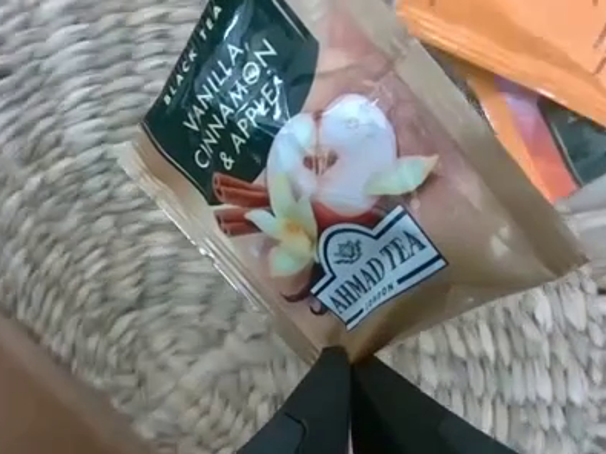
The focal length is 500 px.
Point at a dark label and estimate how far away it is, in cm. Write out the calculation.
Position in the image: (238, 85)
Opposite edges: (176, 63), (282, 122)
Size in pixels = sqrt((282 - 176)**2 + (122 - 63)**2) = 121 px
Physical size ~ 2.6 cm
Distance = focal length * physical size / size in pixels = 500 * 2.6 / 121 = 10.7 cm
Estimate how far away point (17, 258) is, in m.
0.158
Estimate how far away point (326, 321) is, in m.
0.111
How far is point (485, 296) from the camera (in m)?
0.098
